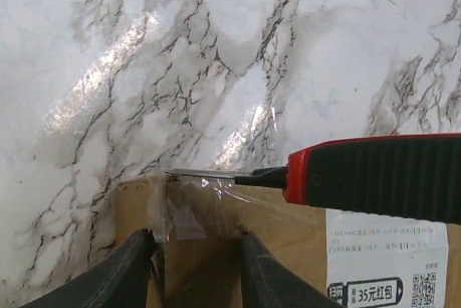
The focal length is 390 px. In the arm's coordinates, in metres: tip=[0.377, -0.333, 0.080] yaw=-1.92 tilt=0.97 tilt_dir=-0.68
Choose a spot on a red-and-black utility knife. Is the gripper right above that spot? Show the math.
Red-and-black utility knife: pixel (448, 178)
Spot straight below the gripper: (194, 240)
Error right in the picture ≈ 0.010 m
Error up in the picture ≈ 0.020 m
Picture right, in the arm's axes = (cos(yaw), sin(yaw)) = (cos(-1.92), sin(-1.92)) = (-0.342, -0.940)
Picture up, in the arm's axes = (-sin(yaw), cos(yaw)) = (0.940, -0.342)
Move = error right · picture right + error up · picture up = 0.010 · (-0.342, -0.940) + 0.020 · (0.940, -0.342) = (0.015, -0.016) m
New position = tip + move = (0.377, -0.333) + (0.015, -0.016) = (0.392, -0.349) m
Distance to move = √(0.015² + (-0.016)²) = 0.022 m
Lined up (within 0.02 m)? 0.022 ≥ 0.02, so no
